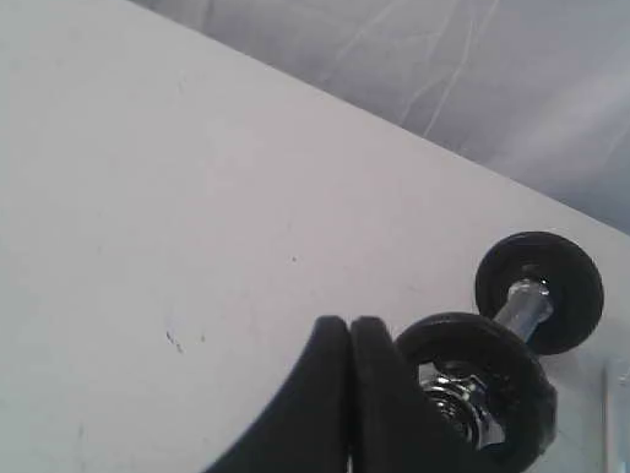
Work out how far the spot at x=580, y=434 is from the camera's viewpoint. Roughly 42.7 cm from the viewpoint.
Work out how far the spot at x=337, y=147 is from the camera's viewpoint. Roughly 59.6 cm from the viewpoint.
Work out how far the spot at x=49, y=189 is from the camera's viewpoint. Roughly 37.9 cm from the viewpoint.
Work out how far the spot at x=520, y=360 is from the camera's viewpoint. Roughly 31.8 cm from the viewpoint.
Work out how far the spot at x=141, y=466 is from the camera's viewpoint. Roughly 27.7 cm from the viewpoint.
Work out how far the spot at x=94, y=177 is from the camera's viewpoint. Roughly 40.8 cm from the viewpoint.
